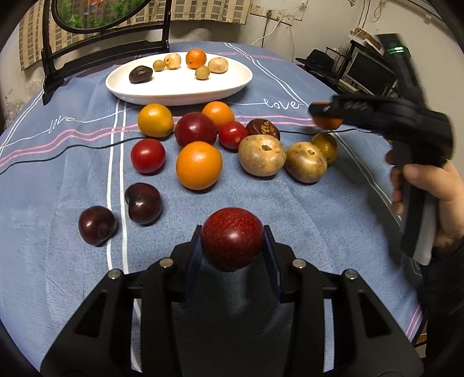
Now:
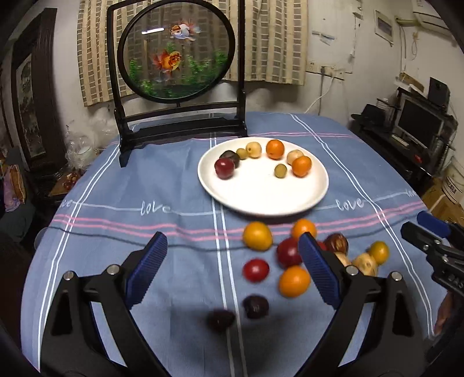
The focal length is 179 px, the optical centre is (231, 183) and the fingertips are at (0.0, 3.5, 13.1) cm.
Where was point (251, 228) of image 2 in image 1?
[146, 109]
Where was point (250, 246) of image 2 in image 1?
[146, 132]
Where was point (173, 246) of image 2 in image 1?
[67, 148]
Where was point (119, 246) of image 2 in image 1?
[24, 166]
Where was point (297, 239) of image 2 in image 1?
[202, 116]
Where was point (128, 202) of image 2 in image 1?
[41, 128]
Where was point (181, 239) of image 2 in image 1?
[75, 140]
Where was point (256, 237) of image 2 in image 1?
[150, 118]
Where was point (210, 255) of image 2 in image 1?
[102, 151]
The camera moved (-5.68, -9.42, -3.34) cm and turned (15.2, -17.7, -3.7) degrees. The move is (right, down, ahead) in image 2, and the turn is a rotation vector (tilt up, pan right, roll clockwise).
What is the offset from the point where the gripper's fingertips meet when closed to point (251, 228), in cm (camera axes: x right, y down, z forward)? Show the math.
Same point in image 1: (146, 109)
Lens distortion: too large to triangulate
Depth ≈ 22.8 cm
Right of the camera ≈ 2.6 cm
Down from the camera ≈ 5.9 cm
Offset = (right, down, depth) - fingertips = (2.6, 5.9, 22.8) - (0.0, 3.5, 13.1) = (2.6, 2.4, 9.7) cm
Is that point where the fingertips would close? no
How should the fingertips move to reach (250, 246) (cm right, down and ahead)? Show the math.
Same point in image 1: (146, 132)
Lens distortion: too large to triangulate
Depth ≈ 22.8 cm
Right of the camera ≈ 2.6 cm
Down from the camera ≈ 8.5 cm
Offset = (right, down, depth) - fingertips = (2.6, 8.5, 22.8) - (0.0, 3.5, 13.1) = (2.6, 5.0, 9.7) cm
Is that point where the fingertips would close? no
